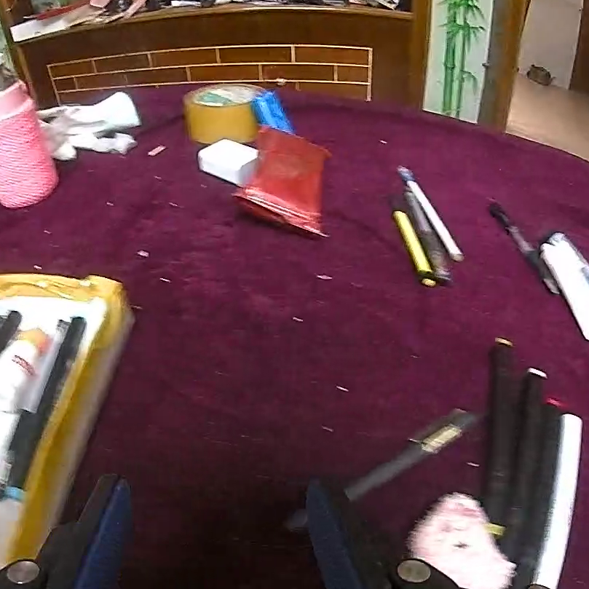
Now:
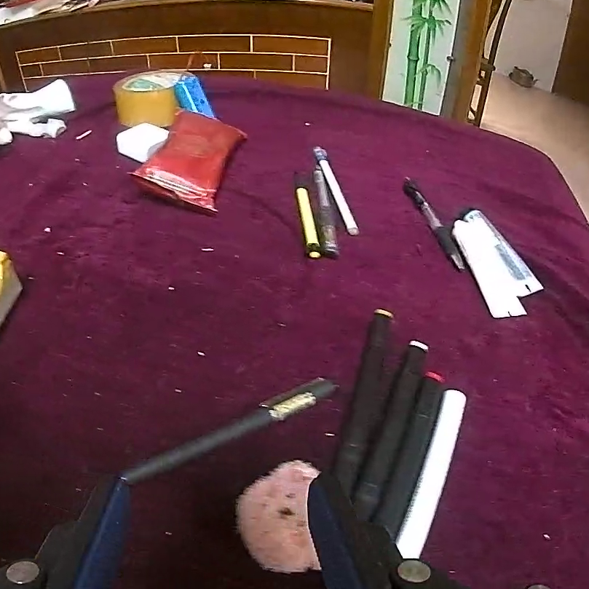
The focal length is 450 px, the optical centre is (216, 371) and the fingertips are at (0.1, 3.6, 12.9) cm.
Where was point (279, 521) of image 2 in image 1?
[456, 554]
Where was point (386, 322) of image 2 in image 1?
[506, 350]
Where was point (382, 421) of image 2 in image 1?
[518, 449]
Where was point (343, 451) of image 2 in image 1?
[490, 480]
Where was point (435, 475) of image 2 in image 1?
[565, 497]
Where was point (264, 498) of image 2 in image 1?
[440, 534]
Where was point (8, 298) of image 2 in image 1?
[122, 331]
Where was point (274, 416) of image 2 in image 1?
[426, 450]
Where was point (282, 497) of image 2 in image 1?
[455, 531]
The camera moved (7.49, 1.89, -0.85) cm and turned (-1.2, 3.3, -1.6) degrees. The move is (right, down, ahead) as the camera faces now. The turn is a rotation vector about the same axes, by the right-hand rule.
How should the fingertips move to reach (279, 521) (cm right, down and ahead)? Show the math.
In image 1: (456, 554)
Lens distortion: too large to triangulate
Depth by eye: about 20.4 cm
Right of the camera: about 3.0 cm
Down from the camera: about 7.1 cm
Offset = (right, down, depth) - fingertips = (3.0, 7.1, 20.4) - (0.1, 3.6, 12.9) = (2.9, 3.5, 7.5) cm
Is that point where the fingertips would close? no
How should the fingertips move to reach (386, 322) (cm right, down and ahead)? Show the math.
In image 1: (506, 350)
Lens distortion: too large to triangulate
Depth by eye: about 29.4 cm
Right of the camera: about 11.7 cm
Down from the camera: about -3.4 cm
Offset = (right, down, depth) - fingertips = (11.7, -3.4, 29.4) - (0.1, 3.6, 12.9) = (11.6, -7.0, 16.5) cm
Is that point where the fingertips would close? no
